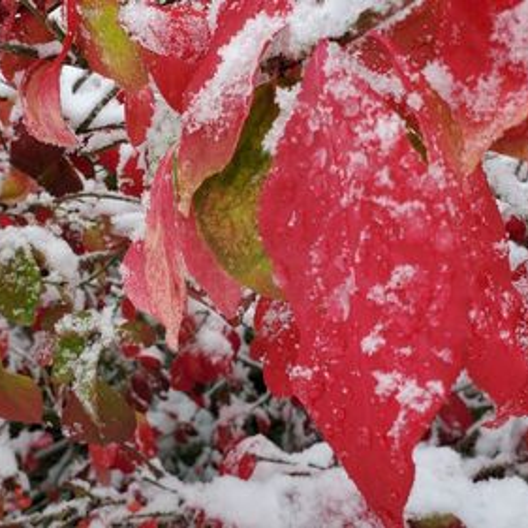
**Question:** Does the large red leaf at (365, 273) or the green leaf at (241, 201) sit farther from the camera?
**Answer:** the green leaf

